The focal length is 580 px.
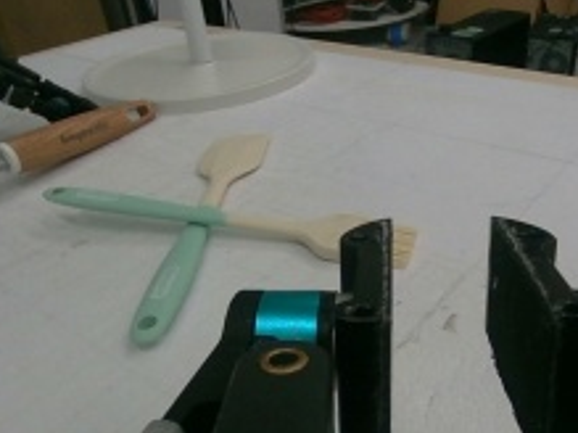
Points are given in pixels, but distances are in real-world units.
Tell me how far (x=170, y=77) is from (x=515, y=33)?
160.9 centimetres

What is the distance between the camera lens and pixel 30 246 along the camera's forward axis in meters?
0.323

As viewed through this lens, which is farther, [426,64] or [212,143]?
[426,64]

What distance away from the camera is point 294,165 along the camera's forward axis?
0.369 m

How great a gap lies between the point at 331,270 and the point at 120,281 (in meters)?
0.099

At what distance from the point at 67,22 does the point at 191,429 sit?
215.8 centimetres

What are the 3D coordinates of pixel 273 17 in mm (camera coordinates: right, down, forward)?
(-58, -866, 2585)

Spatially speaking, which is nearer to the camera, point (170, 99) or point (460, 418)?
point (460, 418)

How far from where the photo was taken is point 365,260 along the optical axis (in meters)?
0.087

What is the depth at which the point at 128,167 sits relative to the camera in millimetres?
397

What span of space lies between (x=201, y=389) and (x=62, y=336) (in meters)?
0.201

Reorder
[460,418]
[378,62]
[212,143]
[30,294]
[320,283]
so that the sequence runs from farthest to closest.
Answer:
1. [378,62]
2. [212,143]
3. [30,294]
4. [320,283]
5. [460,418]

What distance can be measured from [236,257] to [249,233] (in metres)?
0.020

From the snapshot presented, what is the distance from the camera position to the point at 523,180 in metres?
0.313

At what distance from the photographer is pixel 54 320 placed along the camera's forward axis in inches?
10.39

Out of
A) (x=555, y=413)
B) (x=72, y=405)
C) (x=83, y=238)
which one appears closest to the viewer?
(x=555, y=413)

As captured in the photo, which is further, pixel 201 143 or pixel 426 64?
pixel 426 64

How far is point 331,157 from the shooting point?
1.221ft

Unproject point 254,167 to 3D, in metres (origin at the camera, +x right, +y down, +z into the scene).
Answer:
(-0.020, -0.030, 0.369)

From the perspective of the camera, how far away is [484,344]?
210 millimetres

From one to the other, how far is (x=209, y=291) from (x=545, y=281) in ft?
0.665

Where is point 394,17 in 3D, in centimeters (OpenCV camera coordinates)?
(55.3, -103.5, 298.2)

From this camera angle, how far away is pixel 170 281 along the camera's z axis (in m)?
0.264
